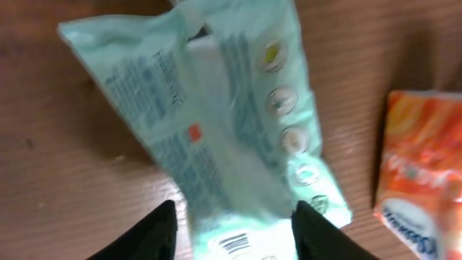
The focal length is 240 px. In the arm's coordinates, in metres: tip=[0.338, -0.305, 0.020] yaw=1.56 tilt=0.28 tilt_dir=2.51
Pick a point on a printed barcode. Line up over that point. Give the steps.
Printed barcode: pixel (234, 244)
Where the gripper would land: (230, 213)
Error right in the picture ≈ 0.002 m
Error up in the picture ≈ -0.015 m
Picture right, in the arm's axes = (cos(yaw), sin(yaw)) = (cos(1.56), sin(1.56)) = (0.011, 1.000)
Picture up, in the arm's axes = (-sin(yaw), cos(yaw)) = (-1.000, 0.011)
Move = error right × picture right + error up × picture up = 0.002 × (0.011, 1.000) + (-0.015) × (-1.000, 0.011) = (0.015, 0.002) m
Target = tip + move = (0.338, -0.305) + (0.015, 0.002) = (0.353, -0.303) m
Distance to move = √(0.015² + 0.002²) = 0.015 m
Lined up to begin with (within 0.02 m)? 0.015 < 0.02, so yes
